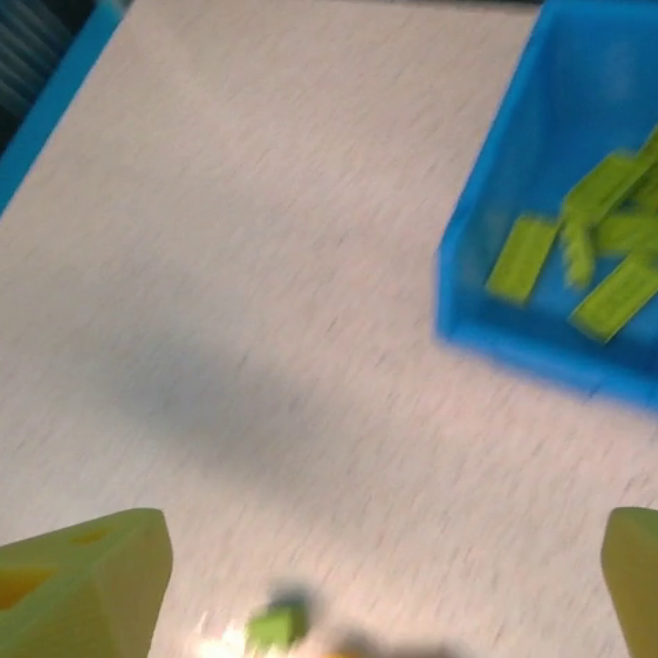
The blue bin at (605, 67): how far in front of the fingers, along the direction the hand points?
about 35.9 cm
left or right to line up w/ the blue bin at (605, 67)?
right
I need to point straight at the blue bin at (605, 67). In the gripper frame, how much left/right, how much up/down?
16.0 cm right / 7.5 cm up
